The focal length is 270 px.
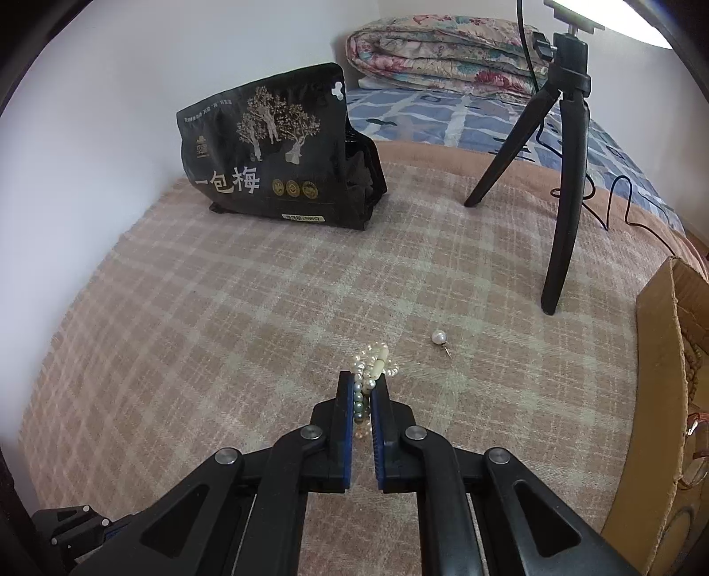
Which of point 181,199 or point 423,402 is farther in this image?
point 181,199

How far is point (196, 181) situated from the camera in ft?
0.878

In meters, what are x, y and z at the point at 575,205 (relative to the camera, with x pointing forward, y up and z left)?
(0.129, 0.068, -0.146)

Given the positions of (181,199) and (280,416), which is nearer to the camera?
(280,416)

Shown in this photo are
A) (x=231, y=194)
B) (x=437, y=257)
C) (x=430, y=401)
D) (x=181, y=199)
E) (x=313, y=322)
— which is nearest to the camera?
(x=430, y=401)

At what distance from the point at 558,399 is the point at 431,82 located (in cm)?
96.7

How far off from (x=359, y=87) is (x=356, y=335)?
1.040 meters

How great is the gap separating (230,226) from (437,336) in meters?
0.249

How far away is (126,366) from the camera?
18.3cm

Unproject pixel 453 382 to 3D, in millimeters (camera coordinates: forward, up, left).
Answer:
(148, -43, -57)

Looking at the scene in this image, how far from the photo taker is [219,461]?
0.062 m

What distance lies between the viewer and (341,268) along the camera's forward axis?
212 millimetres

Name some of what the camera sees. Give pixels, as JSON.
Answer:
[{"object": "pearl necklace", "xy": [371, 366]}, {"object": "cardboard box", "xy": [660, 355]}]

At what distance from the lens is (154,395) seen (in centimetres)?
16.5

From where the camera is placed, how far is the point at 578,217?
0.437 feet

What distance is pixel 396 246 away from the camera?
218 millimetres

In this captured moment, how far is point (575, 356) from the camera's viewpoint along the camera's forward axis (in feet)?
0.460

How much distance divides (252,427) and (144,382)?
0.388ft
